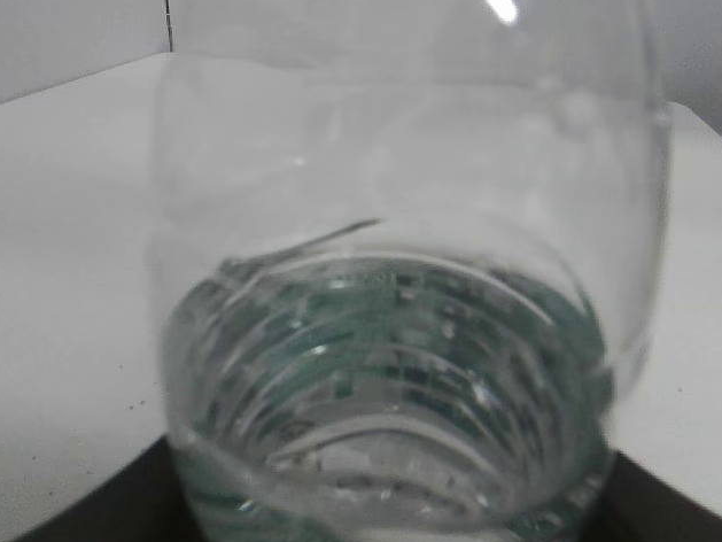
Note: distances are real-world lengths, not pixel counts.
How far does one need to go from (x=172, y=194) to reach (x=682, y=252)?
0.949ft

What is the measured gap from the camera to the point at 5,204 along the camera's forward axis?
0.306 metres

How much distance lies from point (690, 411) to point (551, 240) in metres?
0.127

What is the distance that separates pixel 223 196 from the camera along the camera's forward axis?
0.332 m

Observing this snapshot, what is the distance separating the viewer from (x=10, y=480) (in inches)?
6.55

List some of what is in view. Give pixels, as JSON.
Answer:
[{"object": "bottle", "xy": [397, 342]}]

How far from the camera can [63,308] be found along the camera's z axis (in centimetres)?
23.7

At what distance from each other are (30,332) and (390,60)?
0.355 metres

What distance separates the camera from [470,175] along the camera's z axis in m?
0.374

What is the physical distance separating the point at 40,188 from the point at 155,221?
0.258 feet

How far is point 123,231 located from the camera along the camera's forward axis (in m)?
0.296

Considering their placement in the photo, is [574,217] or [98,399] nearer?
[98,399]

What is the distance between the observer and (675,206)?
0.363 meters

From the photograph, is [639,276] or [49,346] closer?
[49,346]

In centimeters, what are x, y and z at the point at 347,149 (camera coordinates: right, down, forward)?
(-1.0, -8.4, 38.8)

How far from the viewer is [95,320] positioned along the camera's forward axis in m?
0.232

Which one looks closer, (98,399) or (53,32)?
(98,399)

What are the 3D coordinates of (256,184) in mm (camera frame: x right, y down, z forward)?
(-64, -54, 347)
